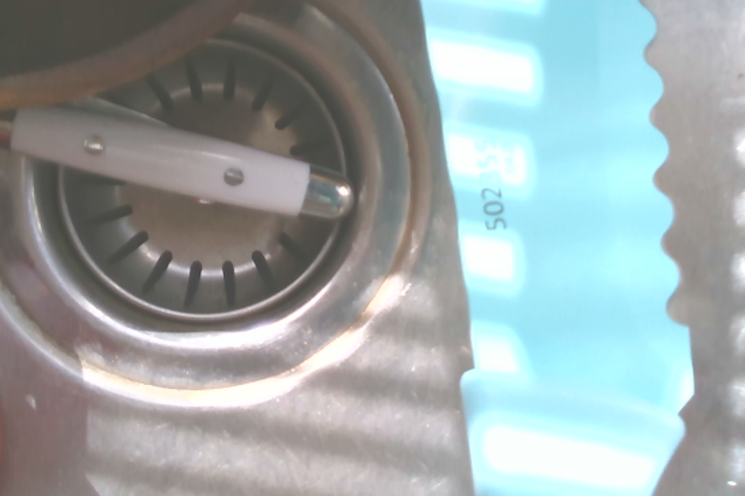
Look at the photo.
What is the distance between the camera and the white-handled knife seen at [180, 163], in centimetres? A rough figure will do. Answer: 20 centimetres.
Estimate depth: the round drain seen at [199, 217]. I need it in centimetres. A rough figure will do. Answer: 22 centimetres.
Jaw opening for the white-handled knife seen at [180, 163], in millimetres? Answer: 17 millimetres.
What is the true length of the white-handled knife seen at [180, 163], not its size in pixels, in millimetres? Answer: 85 millimetres.
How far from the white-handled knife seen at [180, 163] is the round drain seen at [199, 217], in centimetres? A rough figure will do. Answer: 2 centimetres.
